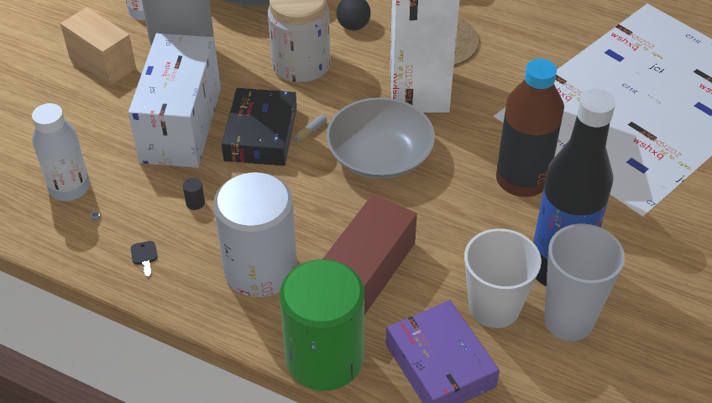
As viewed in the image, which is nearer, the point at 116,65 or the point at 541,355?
the point at 541,355

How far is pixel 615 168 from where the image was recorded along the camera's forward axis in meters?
1.17

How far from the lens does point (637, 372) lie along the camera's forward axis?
998mm

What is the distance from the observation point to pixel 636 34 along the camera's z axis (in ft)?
4.33

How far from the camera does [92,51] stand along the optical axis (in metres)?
1.24

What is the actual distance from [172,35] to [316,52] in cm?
16.5

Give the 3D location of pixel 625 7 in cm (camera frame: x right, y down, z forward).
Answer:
(34.3, -24.6, 135.3)

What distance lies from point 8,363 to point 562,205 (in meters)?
0.51

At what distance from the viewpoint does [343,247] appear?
1035 mm

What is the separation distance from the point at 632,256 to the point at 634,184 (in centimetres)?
10.1

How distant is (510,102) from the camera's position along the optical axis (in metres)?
1.07

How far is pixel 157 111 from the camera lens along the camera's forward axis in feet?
3.66

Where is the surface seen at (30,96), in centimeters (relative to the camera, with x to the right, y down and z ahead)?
(-38.1, -12.2, 124.5)

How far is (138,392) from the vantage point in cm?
200.8

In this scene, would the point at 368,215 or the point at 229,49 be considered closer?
the point at 368,215

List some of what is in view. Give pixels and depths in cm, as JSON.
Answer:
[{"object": "cap", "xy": [193, 193], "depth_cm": 111.0}]

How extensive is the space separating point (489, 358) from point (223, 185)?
11.62 inches

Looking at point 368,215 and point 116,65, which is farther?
point 116,65
